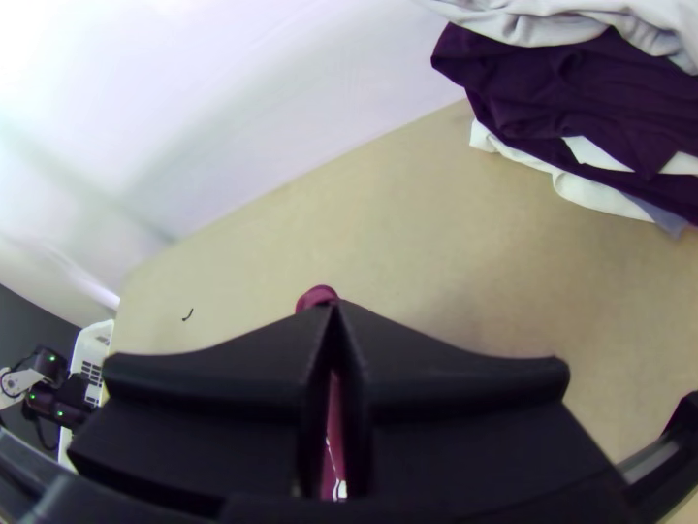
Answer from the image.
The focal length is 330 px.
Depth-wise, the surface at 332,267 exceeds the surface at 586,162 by 17.4 cm.
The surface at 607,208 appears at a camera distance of 24.0 cm.
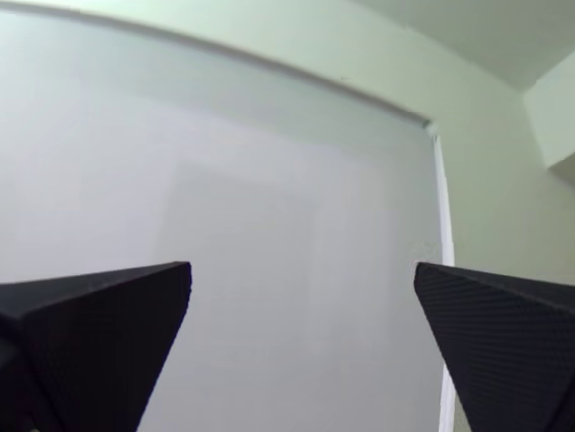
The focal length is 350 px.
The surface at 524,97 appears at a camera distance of 116.3 cm.
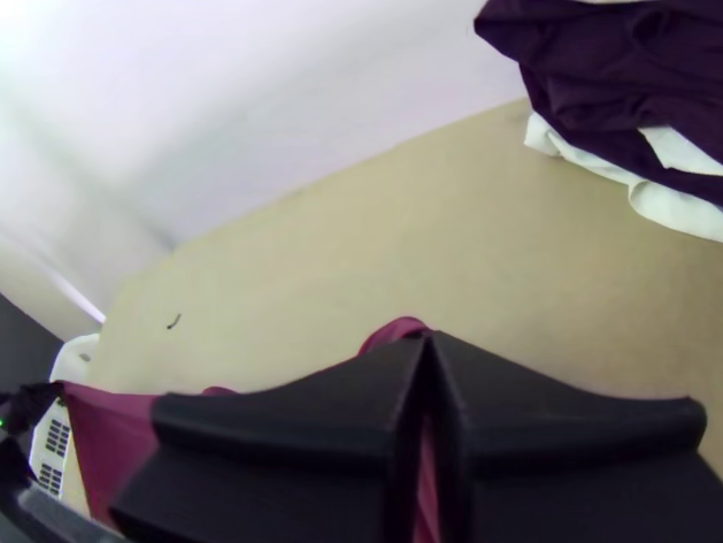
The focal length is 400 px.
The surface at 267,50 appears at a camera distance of 46.8 cm.
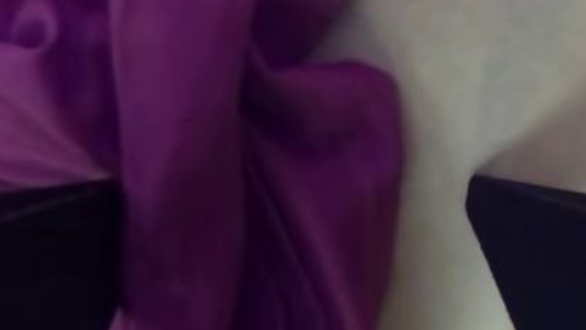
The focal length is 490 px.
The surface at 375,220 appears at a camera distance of 10.7 cm.
